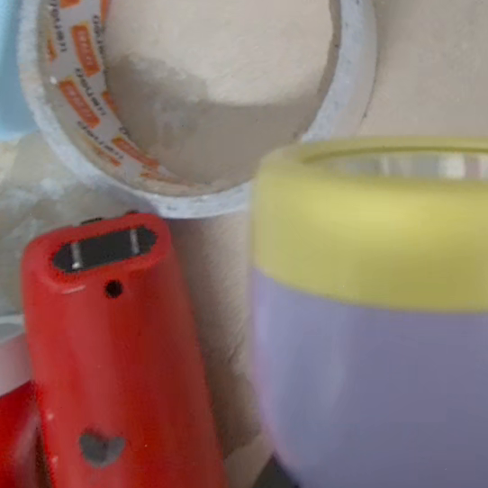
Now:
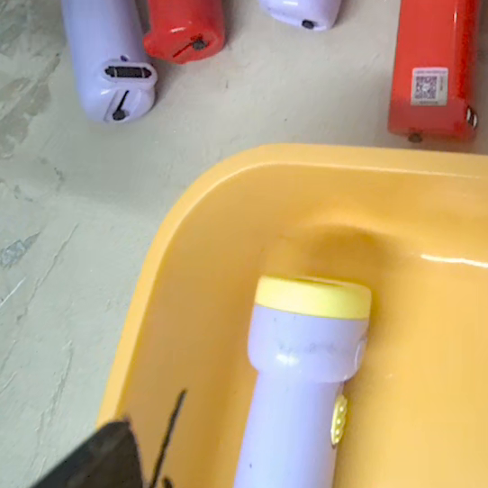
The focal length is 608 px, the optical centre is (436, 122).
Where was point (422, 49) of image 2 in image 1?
out of view
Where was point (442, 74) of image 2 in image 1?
out of view
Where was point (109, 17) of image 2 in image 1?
out of view
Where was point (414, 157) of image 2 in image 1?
out of view
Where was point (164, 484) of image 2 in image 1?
out of view
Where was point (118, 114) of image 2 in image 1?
out of view
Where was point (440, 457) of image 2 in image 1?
out of view
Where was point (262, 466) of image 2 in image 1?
out of view
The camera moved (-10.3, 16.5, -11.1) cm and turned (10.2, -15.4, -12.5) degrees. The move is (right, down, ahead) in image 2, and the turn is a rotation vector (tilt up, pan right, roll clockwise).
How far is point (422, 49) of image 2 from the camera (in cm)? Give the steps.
In image 1: out of view, so can't triangulate
Estimated depth ≈ 25.9 cm
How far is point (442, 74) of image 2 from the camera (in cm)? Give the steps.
In image 1: out of view, so can't triangulate
Estimated depth ≈ 25.4 cm
